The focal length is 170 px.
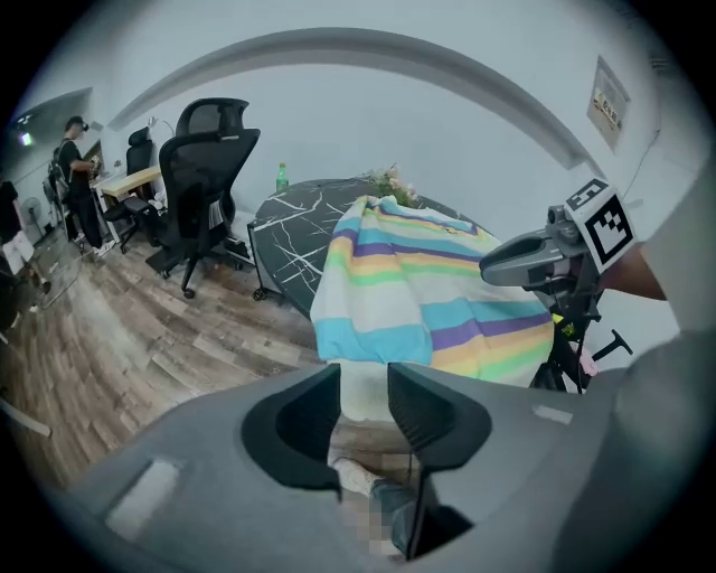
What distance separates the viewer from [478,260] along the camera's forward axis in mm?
336

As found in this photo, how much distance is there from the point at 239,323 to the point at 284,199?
2.643 ft

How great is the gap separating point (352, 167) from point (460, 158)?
2.070 feet

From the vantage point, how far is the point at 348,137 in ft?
2.573

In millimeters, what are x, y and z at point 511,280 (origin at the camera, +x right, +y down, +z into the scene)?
(179, 0, 162)

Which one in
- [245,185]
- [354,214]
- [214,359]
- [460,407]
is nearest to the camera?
[460,407]

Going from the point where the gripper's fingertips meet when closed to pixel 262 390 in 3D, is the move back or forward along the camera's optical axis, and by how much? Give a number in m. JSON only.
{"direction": "back", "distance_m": 0.044}

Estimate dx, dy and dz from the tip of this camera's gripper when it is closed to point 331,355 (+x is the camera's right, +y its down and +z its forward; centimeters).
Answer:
(-3.3, 1.1, 2.7)

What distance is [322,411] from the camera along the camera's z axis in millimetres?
80

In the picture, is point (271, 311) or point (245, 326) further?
point (271, 311)

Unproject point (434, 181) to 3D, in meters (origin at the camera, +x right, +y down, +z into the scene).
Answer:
(0.438, -0.592, 0.883)

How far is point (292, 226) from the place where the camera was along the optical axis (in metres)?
0.275

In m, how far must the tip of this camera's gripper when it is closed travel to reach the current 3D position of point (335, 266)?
0.105

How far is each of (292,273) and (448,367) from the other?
7.80 inches

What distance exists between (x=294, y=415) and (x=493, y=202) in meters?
1.338

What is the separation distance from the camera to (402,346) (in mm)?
139

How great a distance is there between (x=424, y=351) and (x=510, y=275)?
0.140 meters

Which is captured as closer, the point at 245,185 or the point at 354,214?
the point at 354,214

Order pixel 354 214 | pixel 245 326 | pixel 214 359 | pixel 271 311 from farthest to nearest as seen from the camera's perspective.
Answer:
1. pixel 271 311
2. pixel 245 326
3. pixel 214 359
4. pixel 354 214

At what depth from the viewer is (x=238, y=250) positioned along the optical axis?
41.15 inches

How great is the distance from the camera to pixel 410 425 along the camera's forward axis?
0.267ft

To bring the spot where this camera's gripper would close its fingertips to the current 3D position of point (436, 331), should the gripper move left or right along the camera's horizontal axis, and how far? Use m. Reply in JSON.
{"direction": "right", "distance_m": 0.073}

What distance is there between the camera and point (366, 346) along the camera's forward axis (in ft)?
0.455

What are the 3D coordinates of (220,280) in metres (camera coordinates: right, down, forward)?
(-0.976, -0.003, 0.980)

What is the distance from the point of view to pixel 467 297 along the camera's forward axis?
22.7 centimetres

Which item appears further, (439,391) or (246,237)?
(246,237)

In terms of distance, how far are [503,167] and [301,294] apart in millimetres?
1282
